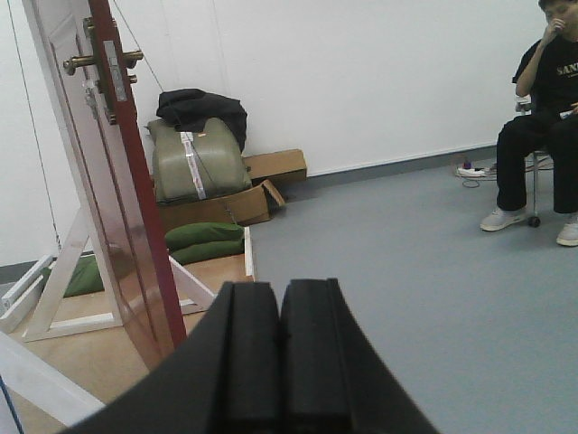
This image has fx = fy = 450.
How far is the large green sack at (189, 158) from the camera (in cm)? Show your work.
Physical size ≈ 56.9 cm
Edge pixels: (152, 162), (239, 154)
Size in pixels = sqrt((239 - 152)^2 + (162 - 154)^2) = 87 px
Depth = focal length * physical size / size in pixels = 450 * 56.9 / 87 = 294.3 cm
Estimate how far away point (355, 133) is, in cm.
351.7
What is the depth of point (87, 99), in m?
1.151
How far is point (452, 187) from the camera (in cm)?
313.8
